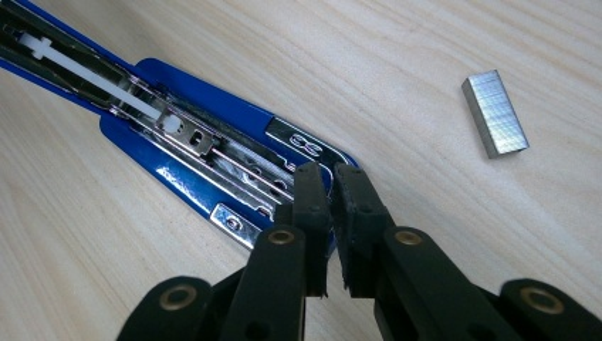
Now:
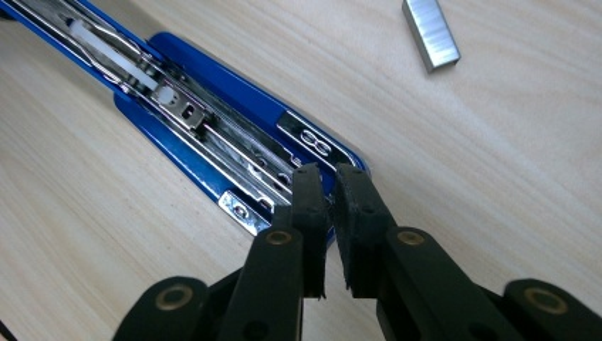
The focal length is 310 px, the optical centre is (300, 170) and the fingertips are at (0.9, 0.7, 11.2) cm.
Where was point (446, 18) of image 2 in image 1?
[512, 103]
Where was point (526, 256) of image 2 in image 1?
out of view
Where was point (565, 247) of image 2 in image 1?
out of view
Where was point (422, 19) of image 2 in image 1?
[486, 102]
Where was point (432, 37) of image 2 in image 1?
[497, 122]
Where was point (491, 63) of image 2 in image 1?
[560, 154]
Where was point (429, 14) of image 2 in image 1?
[494, 98]
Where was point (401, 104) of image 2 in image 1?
[457, 188]
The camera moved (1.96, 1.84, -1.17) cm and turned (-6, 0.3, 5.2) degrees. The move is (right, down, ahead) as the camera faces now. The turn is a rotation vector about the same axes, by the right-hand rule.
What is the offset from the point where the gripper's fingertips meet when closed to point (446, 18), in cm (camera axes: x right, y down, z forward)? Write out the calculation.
In image 1: (512, 103)
Lens distortion: small
Corrected for the turn = (512, 103) rotated by (6, -0.3, -5.2) degrees = (508, 49)
Shift in x = 508 − 446 = 62 px
Pixels from centre = 508 − 300 = 208 px
Depth = (focal length × move right − pixels from centre × move ahead) ÷ shift = (310 × 1.96 − 208 × (-1.17)) ÷ 62 = (607.6 − (-243.36)) ÷ 62 = 850.96 ÷ 62 = 13.7 cm
Right of the camera = (x − centre x) × depth ÷ focal length = (446 − 300) × 13.7 ÷ 310 = 6.5 cm
Down from the camera = (y − centre y) × depth ÷ focal length = (18 − 170) × 13.7 ÷ 310 = -6.7 cm
From the fingertips = (right, down, depth) − fingertips = (6.5, -6.7, 13.7) − (0.9, 0.7, 11.2) = (5.6, -7.4, 2.5) cm
If I closed now, would that point be between the fingertips? no
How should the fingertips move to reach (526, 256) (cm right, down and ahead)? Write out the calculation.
In image 1: out of view, so can't triangulate
Depth by eye ≈ 12.9 cm
Right of the camera = (x − centre x) × depth ÷ focal length = (526 − 300) × 12.9 ÷ 310 = 9.4 cm
Down from the camera = (y − centre y) × depth ÷ focal length = (256 − 170) × 12.9 ÷ 310 = 3.6 cm
From the fingertips = (right, down, depth) − fingertips = (9.4, 3.6, 12.9) − (0.9, 0.7, 11.2) = (8.5, 2.9, 1.7) cm
If I closed now, would that point be between the fingertips? no
